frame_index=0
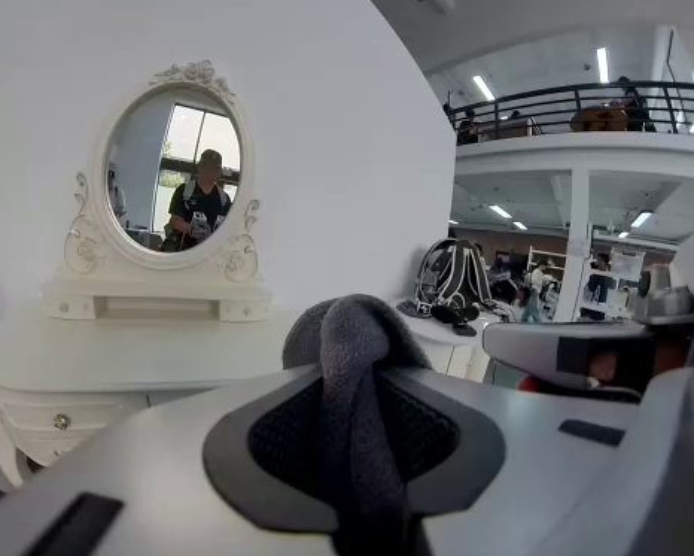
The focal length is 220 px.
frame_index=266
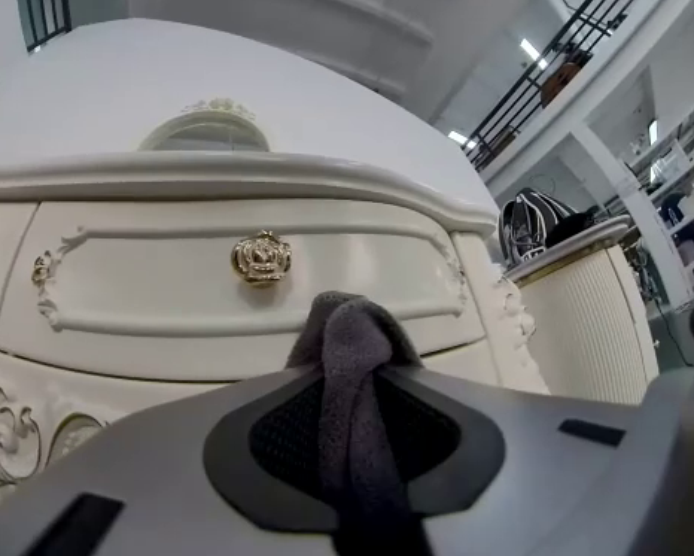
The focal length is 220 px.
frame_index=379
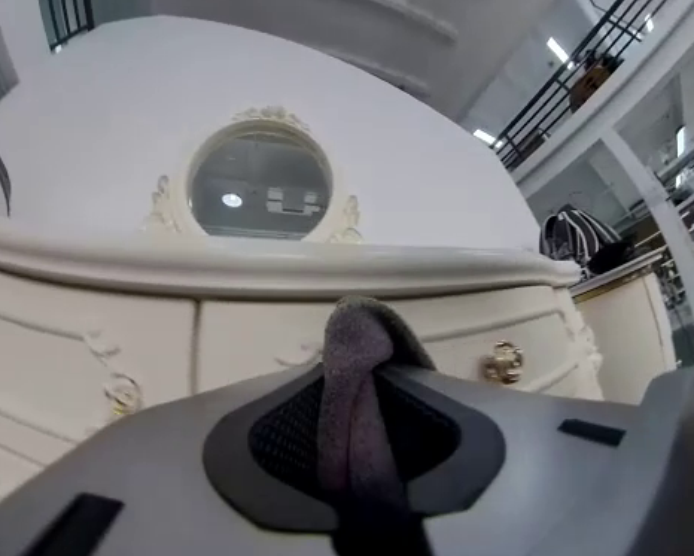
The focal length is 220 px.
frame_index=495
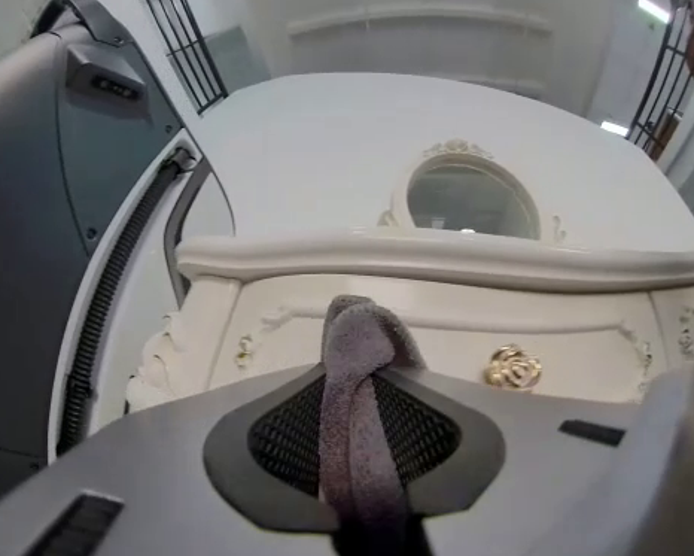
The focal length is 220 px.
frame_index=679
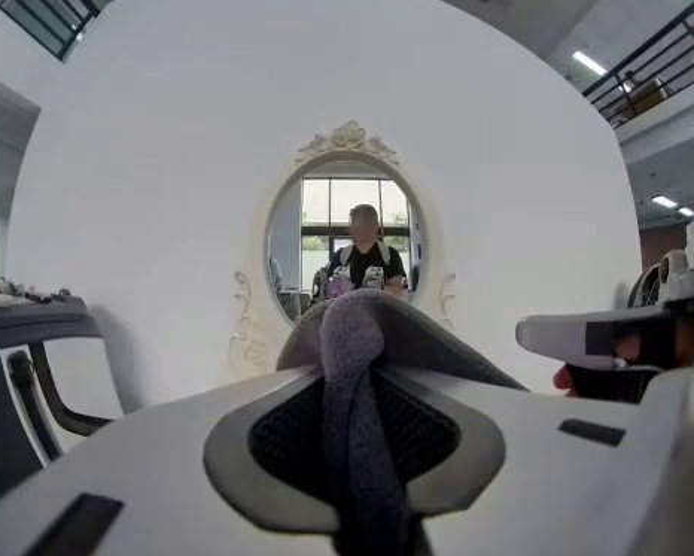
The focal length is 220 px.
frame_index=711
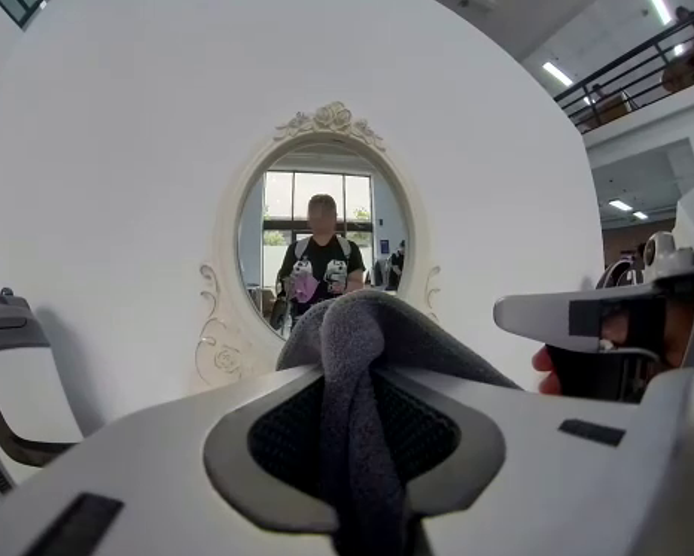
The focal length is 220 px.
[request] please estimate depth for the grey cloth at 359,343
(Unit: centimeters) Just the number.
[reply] 9.5
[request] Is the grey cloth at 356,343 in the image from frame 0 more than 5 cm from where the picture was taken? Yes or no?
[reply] yes
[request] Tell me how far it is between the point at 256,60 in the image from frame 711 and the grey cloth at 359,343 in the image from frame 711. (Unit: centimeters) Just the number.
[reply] 78.6
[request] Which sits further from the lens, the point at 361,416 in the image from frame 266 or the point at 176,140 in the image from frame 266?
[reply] point at 176,140 in the image from frame 266
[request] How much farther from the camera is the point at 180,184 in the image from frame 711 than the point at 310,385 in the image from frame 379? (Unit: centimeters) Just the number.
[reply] 35.3
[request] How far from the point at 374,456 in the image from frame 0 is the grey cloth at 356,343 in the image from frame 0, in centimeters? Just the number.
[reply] 5.3
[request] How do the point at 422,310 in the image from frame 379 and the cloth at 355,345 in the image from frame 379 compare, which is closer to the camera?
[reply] cloth at 355,345 in the image from frame 379
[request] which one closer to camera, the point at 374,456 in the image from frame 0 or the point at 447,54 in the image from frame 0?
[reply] point at 374,456 in the image from frame 0
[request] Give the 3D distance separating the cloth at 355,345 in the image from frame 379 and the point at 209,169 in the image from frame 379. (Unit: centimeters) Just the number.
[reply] 78.5
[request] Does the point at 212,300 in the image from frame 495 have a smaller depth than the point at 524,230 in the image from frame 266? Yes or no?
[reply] yes
